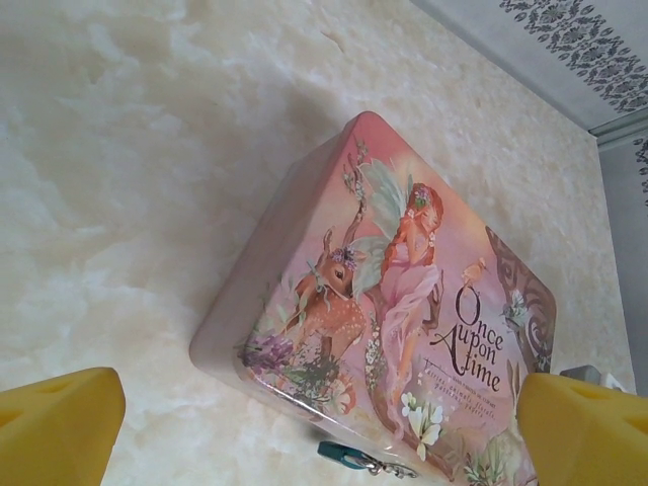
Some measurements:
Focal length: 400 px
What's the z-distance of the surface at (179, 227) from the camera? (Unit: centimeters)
25.4 cm.
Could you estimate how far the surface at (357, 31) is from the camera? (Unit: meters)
0.392 m.
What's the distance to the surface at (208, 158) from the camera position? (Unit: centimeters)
27.4 cm.
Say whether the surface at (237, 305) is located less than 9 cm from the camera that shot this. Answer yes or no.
No.
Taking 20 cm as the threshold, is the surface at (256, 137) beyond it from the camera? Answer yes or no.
Yes.
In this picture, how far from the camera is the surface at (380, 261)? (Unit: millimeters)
229 mm.
